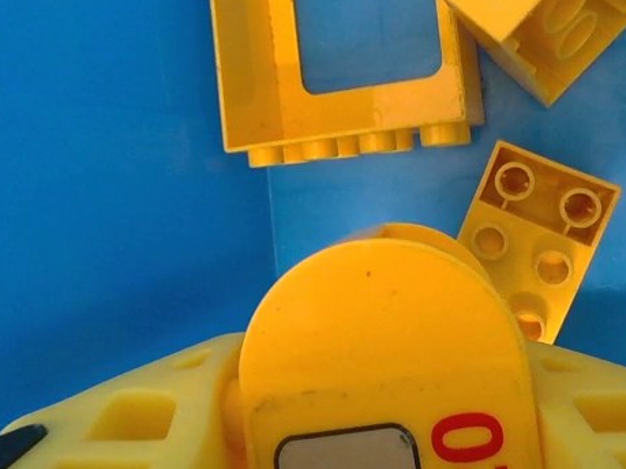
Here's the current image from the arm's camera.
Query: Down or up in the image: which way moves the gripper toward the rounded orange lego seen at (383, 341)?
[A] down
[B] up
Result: [B]
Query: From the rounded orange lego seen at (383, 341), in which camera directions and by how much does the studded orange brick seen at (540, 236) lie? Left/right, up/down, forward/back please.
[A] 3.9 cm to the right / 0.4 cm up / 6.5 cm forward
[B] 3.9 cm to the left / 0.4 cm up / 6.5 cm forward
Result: [A]
